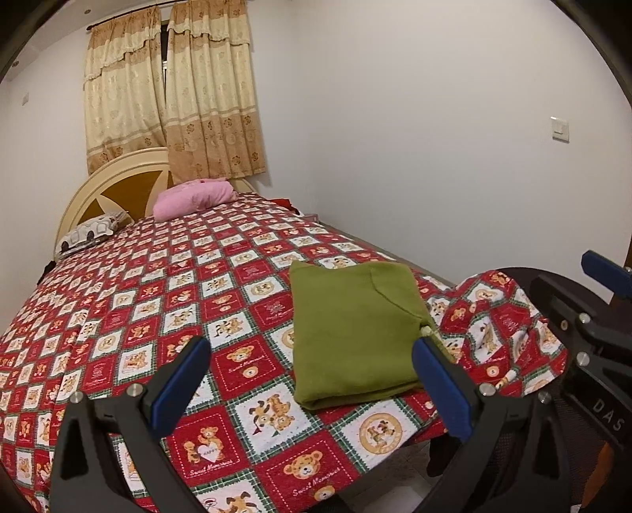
Q1. What's the depth of the headboard at pixel (114, 185) in this frame (centimetres)?
A1. 134.7 centimeters.

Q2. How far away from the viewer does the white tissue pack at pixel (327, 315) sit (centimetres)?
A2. No white tissue pack in view.

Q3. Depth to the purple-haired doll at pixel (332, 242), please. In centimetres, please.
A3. Not in this picture.

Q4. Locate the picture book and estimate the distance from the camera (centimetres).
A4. Picture book not found.

Q5. distance camera the pink pillow at pixel (190, 197)
In centimetres, please.
A5. 130.1 centimeters.

